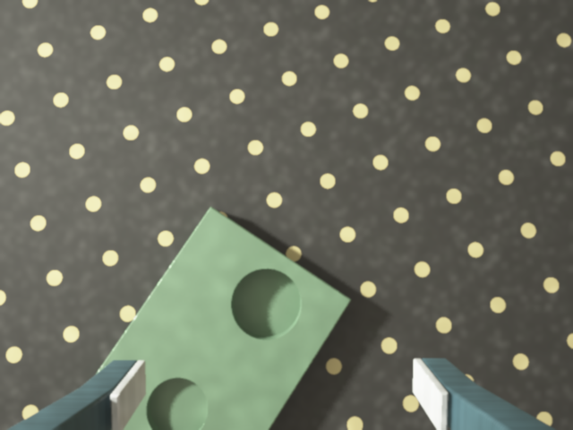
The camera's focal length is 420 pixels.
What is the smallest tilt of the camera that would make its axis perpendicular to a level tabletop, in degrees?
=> 6
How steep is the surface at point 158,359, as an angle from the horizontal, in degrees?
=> 0
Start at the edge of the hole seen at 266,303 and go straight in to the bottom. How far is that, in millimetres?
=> 9
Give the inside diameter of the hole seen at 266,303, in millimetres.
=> 29
